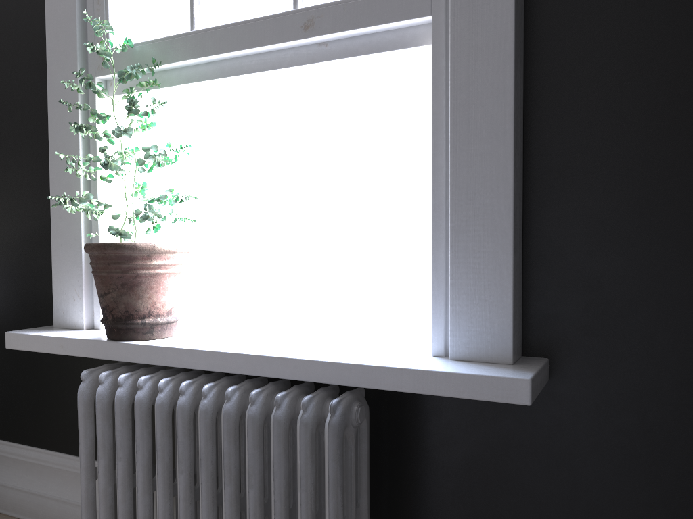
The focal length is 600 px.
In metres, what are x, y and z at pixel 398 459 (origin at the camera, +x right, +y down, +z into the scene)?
(0.17, 0.61, 1.95)

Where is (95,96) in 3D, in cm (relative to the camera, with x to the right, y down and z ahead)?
(-98, -68, 233)

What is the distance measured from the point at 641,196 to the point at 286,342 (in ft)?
3.85

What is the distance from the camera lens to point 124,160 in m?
2.13

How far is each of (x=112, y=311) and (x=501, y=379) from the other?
4.39 ft

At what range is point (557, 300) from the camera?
1708mm

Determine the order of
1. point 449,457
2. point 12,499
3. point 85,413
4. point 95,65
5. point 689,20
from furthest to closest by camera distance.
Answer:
point 12,499 → point 95,65 → point 85,413 → point 449,457 → point 689,20

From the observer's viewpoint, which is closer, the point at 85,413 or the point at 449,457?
the point at 449,457

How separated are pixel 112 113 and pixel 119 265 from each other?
0.74 m

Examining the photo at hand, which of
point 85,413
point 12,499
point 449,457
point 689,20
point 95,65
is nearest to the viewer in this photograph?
point 689,20

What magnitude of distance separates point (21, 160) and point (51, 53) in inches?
22.2

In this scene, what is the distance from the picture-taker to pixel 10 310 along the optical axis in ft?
9.13

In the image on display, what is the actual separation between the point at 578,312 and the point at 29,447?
2.46 meters

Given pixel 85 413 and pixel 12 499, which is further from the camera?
pixel 12 499

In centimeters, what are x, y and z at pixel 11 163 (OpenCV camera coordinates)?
(-153, -49, 274)

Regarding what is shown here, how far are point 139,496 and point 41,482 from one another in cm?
106

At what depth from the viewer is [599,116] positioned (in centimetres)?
164

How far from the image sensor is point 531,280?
174cm

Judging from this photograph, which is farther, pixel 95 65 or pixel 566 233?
pixel 95 65

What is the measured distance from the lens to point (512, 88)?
160 centimetres

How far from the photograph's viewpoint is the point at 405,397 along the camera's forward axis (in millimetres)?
1927

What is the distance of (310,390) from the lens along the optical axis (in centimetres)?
183

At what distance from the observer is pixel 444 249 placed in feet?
5.71
